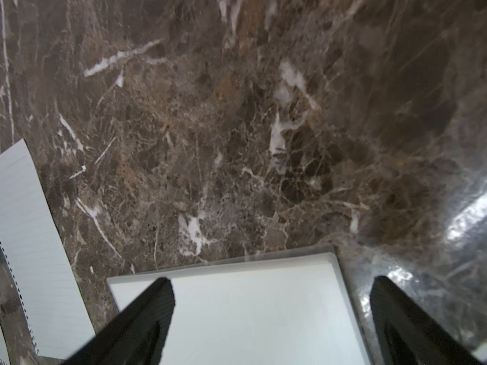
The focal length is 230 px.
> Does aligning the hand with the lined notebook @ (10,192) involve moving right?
no
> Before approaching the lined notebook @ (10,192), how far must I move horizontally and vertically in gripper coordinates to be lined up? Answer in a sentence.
The sideways and vertical offset from the gripper's axis to the lined notebook @ (10,192) is 310 millimetres to the left and 67 millimetres down.
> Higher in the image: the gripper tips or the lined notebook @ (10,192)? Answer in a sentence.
The lined notebook @ (10,192) is higher in the image.
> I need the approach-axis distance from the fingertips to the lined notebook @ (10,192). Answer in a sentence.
Projected onto the approach axis, the distance from the fingertips to the lined notebook @ (10,192) comes to 161 millimetres.
